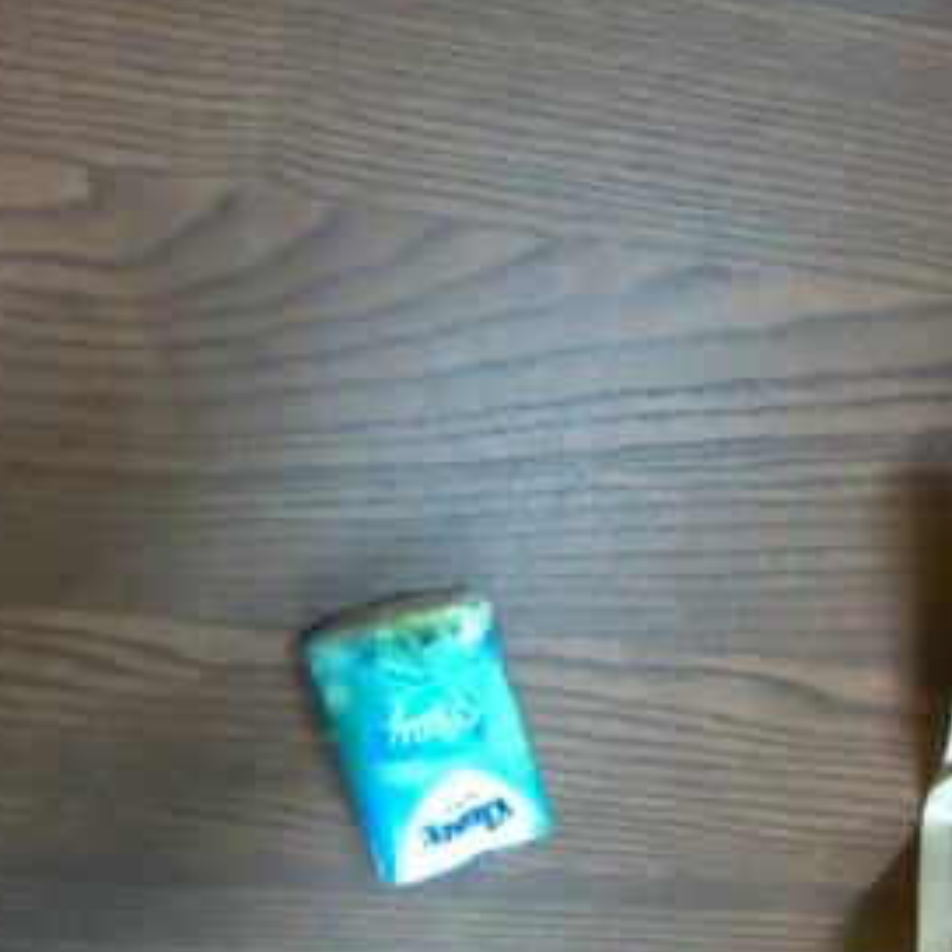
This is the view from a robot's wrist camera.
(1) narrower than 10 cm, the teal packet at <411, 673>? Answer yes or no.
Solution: yes
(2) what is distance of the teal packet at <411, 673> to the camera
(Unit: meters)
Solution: 0.310 m
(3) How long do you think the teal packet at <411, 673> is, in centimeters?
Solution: 7.7 cm
